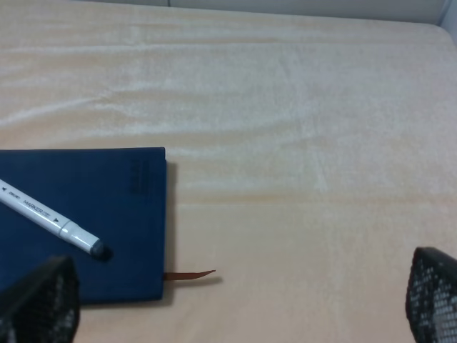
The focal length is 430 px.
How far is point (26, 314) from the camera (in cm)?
8.6
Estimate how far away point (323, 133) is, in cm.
49.5
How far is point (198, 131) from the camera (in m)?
0.485
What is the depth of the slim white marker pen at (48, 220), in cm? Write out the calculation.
Real span ≈ 1.6 cm
Endpoints: (45, 228), (54, 211)
Span in pixels = √((54 − 45)² + (228 − 211)²) = 19 px
Depth = focal length × real span / span in pixels = 430 × 1.6 / 19 = 36.2 cm
